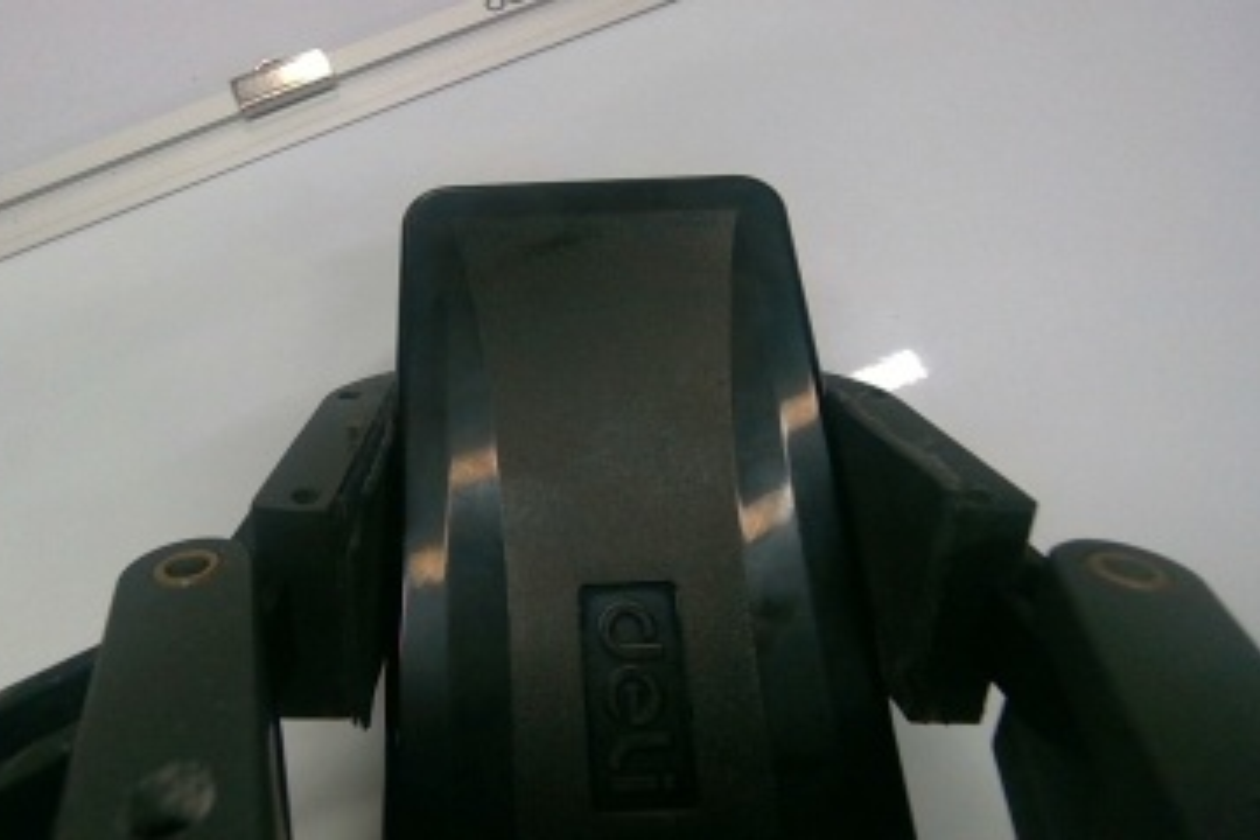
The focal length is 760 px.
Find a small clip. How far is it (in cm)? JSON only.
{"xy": [285, 82], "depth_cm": 14.2}
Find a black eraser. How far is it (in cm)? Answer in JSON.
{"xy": [603, 526], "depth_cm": 7.9}
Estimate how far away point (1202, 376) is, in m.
0.12
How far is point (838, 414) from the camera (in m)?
0.09
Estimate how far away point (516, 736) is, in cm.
7.1
